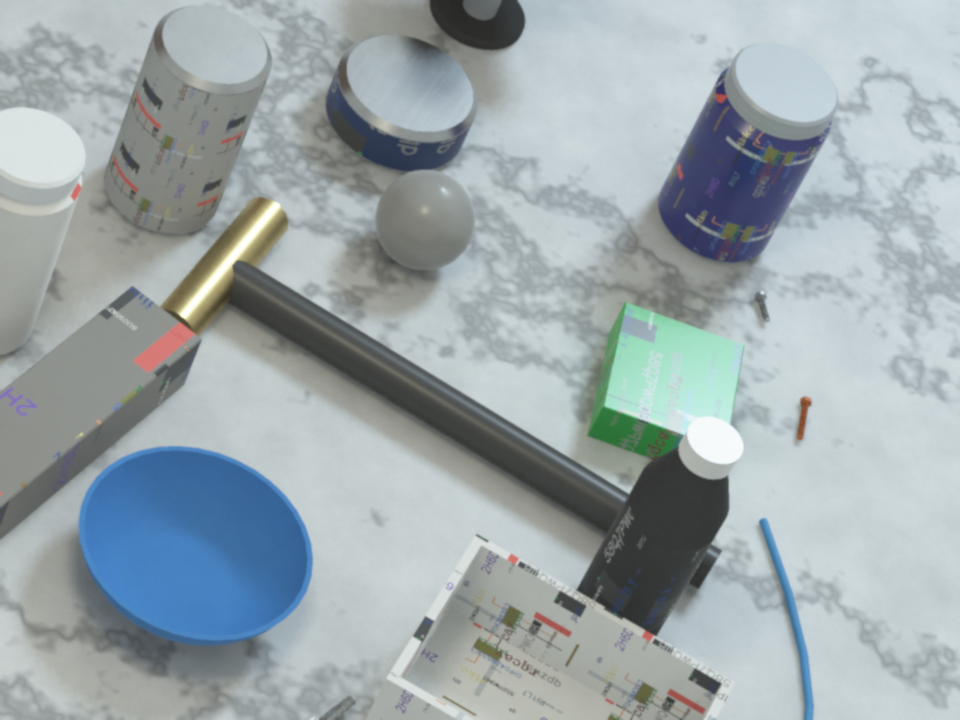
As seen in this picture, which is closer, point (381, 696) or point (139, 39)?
point (381, 696)

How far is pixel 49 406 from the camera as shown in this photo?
1.872 metres

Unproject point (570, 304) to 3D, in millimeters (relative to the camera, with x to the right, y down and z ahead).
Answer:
(52, -32, 2095)

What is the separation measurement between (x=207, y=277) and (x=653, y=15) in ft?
1.405

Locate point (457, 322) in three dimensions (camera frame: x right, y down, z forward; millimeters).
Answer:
(-13, -21, 2057)

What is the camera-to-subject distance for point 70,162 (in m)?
1.849

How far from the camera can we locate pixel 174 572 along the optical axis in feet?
6.152

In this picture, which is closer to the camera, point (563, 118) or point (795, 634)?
point (795, 634)

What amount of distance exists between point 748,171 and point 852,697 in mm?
319

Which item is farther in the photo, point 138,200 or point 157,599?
point 138,200

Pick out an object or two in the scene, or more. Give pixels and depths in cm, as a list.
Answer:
- bottle (665,527): 186.8 cm

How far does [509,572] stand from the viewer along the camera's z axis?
1883mm

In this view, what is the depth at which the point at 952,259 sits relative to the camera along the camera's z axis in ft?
7.288

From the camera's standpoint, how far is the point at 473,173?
7.018 feet

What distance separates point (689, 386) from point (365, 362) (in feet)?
0.620

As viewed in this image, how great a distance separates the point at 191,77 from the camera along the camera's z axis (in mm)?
1942

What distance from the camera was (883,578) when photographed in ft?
6.670

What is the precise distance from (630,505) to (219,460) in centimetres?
21.4
